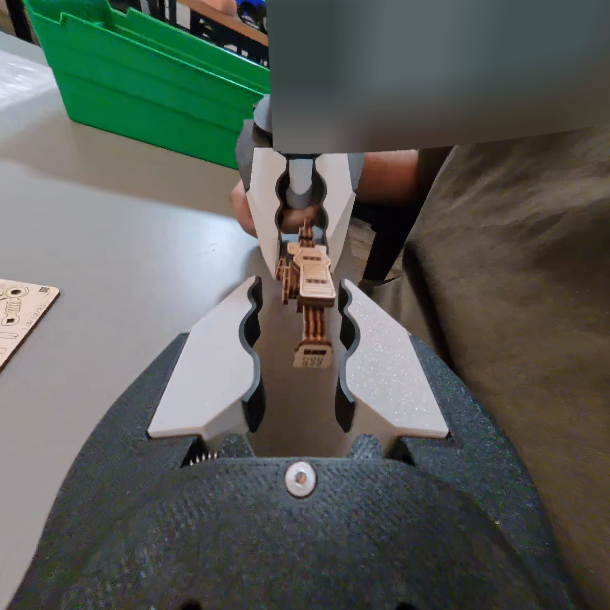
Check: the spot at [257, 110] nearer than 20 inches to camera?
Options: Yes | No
Yes
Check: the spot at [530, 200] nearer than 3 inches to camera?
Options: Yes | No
No
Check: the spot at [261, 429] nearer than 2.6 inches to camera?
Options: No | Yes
No
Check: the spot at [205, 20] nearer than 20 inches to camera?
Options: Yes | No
No
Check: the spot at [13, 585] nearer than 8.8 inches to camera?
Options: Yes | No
Yes
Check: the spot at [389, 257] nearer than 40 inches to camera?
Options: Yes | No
Yes
